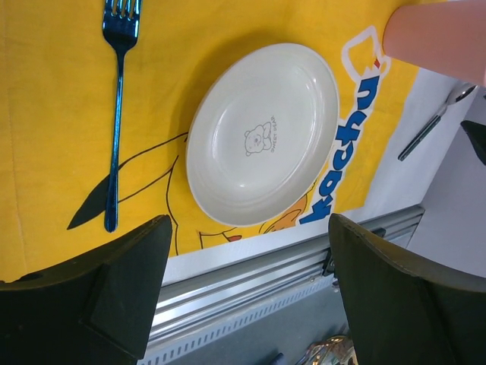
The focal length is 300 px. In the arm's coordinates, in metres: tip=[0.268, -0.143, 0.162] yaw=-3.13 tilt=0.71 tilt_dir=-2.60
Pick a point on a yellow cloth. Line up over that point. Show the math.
Yellow cloth: pixel (58, 71)
Going straight down, the gripper lands at: (147, 135)
Error right in the picture ≈ -0.051 m
Error up in the picture ≈ 0.058 m
Picture right, in the arm's axes = (cos(yaw), sin(yaw)) = (cos(-3.13), sin(-3.13)) = (-1.000, -0.012)
Picture up, in the arm's axes = (-sin(yaw), cos(yaw)) = (0.012, -1.000)
Move = error right * picture right + error up * picture up = -0.051 * (-1.000, -0.012) + 0.058 * (0.012, -1.000) = (0.052, -0.057) m
Goal = tip + move = (0.268, -0.143) + (0.052, -0.057) = (0.320, -0.200) m
Length of the move = sqrt(0.052^2 + (-0.057)^2) = 0.077 m
Lined up to begin with (within 0.02 m)? 0.077 >= 0.02, so no
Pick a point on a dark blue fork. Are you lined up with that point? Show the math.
Dark blue fork: pixel (120, 19)
Going straight down, the gripper lands at: (147, 135)
Error right in the picture ≈ -0.005 m
Error up in the picture ≈ 0.087 m
Picture right, in the arm's axes = (cos(yaw), sin(yaw)) = (cos(-3.13), sin(-3.13)) = (-1.000, -0.012)
Picture up, in the arm's axes = (-sin(yaw), cos(yaw)) = (0.012, -1.000)
Move = error right * picture right + error up * picture up = -0.005 * (-1.000, -0.012) + 0.087 * (0.012, -1.000) = (0.006, -0.087) m
Goal = tip + move = (0.268, -0.143) + (0.006, -0.087) = (0.274, -0.230) m
Length of the move = sqrt(0.006^2 + (-0.087)^2) = 0.087 m
Lined up (within 0.02 m)? 0.087 >= 0.02, so no
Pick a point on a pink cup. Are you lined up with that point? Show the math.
Pink cup: pixel (439, 37)
Going straight down, the gripper lands at: (147, 135)
Error right in the picture ≈ 0.311 m
Error up in the picture ≈ 0.063 m
Picture right, in the arm's axes = (cos(yaw), sin(yaw)) = (cos(-3.13), sin(-3.13)) = (-1.000, -0.012)
Picture up, in the arm's axes = (-sin(yaw), cos(yaw)) = (0.012, -1.000)
Move = error right * picture right + error up * picture up = 0.311 * (-1.000, -0.012) + 0.063 * (0.012, -1.000) = (-0.310, -0.067) m
Goal = tip + move = (0.268, -0.143) + (-0.310, -0.067) = (-0.042, -0.210) m
Length of the move = sqrt((-0.310)^2 + (-0.067)^2) = 0.317 m
Lined up (within 0.02 m)? 0.317 >= 0.02, so no
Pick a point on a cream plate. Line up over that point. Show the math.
Cream plate: pixel (262, 133)
Going straight down, the gripper lands at: (147, 135)
Error right in the picture ≈ 0.123 m
Error up in the picture ≈ -0.026 m
Picture right, in the arm's axes = (cos(yaw), sin(yaw)) = (cos(-3.13), sin(-3.13)) = (-1.000, -0.012)
Picture up, in the arm's axes = (-sin(yaw), cos(yaw)) = (0.012, -1.000)
Move = error right * picture right + error up * picture up = 0.123 * (-1.000, -0.012) + (-0.026) * (0.012, -1.000) = (-0.123, 0.025) m
Goal = tip + move = (0.268, -0.143) + (-0.123, 0.025) = (0.145, -0.118) m
Length of the move = sqrt((-0.123)^2 + 0.025^2) = 0.126 m
Lined up to begin with (within 0.02 m)? 0.126 >= 0.02, so no
